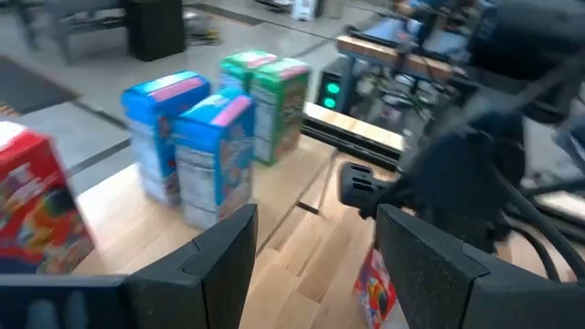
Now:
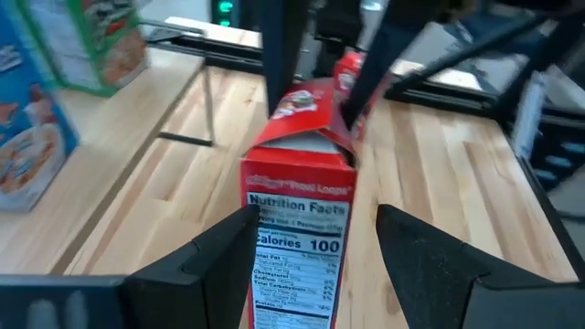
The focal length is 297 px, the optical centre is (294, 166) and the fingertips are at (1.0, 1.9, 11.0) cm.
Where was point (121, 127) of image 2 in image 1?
[277, 192]
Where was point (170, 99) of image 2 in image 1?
[310, 177]
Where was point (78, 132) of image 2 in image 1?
[252, 189]
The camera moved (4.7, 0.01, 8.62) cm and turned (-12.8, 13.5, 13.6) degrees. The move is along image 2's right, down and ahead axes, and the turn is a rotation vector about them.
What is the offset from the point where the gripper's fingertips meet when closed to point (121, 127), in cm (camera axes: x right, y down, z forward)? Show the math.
Match in image 1: (277, 192)
Lens distortion: small
Without the rotation = (277, 192) rotated by (12.8, -13.5, -13.6) degrees = (204, 137)
Disparity in x = 204 - 121 = 83 px
Pixels from centre = 204 - 294 = -90 px
Depth = (focal length * move right - pixels from centre * move ahead) / disparity = (297 * 4.7 - (-90) * 8.62) / 83 = (1395.9 - (-775.8)) / 83 = 2171.7 / 83 = 26.2 cm
Right of the camera ~ -15.4 cm
Down from the camera ~ -3.5 cm
Offset = (right, down, depth) - fingertips = (-15.4, -3.5, 26.2) - (1.0, 1.9, 11.0) = (-16.4, -5.4, 15.2) cm
Is that point where the fingertips would close? no
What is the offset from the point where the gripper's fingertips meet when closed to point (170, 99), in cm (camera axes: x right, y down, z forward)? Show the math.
Match in image 1: (310, 177)
Lens distortion: small
Without the rotation = (310, 177) rotated by (12.8, -13.5, -13.6) degrees = (234, 114)
Disparity in x = 234 - 170 = 64 px
Pixels from centre = 234 - 294 = -60 px
Depth = (focal length * move right - pixels from centre * move ahead) / disparity = (297 * 4.7 - (-60) * 8.62) / 64 = (1395.9 - (-517.2)) / 64 = 1913.1 / 64 = 29.9 cm
Right of the camera ~ -12.6 cm
Down from the camera ~ -6.9 cm
Offset = (right, down, depth) - fingertips = (-12.6, -6.9, 29.9) - (1.0, 1.9, 11.0) = (-13.6, -8.8, 18.9) cm
Is that point where the fingertips would close? no
